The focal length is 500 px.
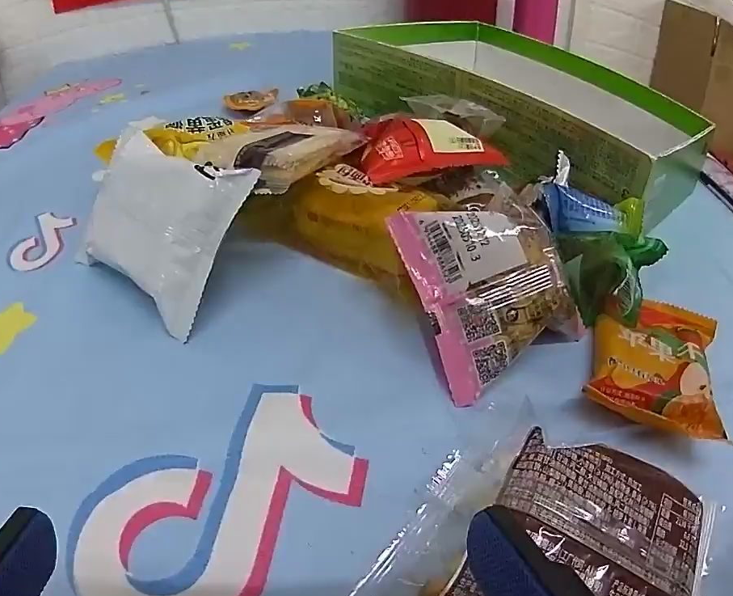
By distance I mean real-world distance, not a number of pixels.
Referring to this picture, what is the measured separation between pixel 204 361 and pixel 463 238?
0.385 feet

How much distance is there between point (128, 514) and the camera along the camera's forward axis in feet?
0.47

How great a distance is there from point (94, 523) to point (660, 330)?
261 millimetres

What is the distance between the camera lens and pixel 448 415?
0.19 meters

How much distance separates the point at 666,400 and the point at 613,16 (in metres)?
0.87

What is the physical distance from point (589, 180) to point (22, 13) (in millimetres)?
810

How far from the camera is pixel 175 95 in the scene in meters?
0.46

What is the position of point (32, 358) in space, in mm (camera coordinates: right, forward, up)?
(-152, 190, -24)

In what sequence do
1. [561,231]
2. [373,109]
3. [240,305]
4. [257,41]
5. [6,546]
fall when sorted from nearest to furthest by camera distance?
[6,546] → [240,305] → [561,231] → [373,109] → [257,41]

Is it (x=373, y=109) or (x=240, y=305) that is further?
(x=373, y=109)

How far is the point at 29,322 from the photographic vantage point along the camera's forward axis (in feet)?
0.68

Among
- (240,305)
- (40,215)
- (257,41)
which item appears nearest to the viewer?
(240,305)

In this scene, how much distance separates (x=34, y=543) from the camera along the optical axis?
75 mm

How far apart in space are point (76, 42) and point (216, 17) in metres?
0.23

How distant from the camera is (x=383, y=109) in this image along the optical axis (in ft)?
1.27

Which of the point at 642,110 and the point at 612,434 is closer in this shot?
the point at 612,434

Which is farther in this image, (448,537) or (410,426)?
(410,426)

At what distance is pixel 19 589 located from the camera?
0.07 m

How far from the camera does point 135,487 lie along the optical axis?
0.499 feet

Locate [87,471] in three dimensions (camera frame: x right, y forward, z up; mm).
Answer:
(-101, 154, -63)

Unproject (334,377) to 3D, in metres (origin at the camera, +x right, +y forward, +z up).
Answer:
(-0.013, 0.197, -0.032)

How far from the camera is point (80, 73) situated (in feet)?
1.91

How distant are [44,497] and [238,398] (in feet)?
0.28
